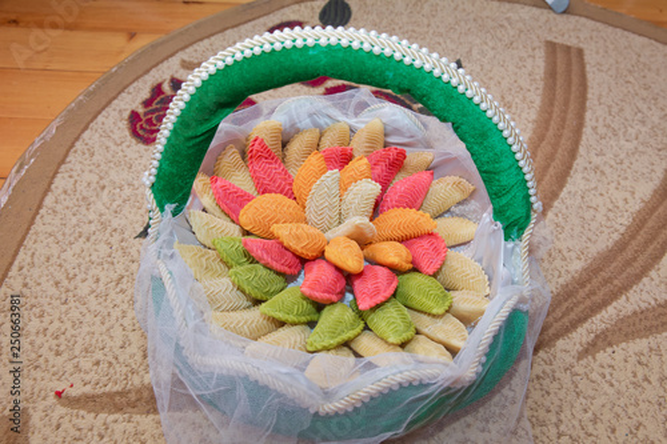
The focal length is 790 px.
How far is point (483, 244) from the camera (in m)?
1.034
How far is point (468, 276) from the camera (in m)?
1.007
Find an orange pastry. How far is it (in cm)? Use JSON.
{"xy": [270, 214], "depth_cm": 99.5}
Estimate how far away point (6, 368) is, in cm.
112.5
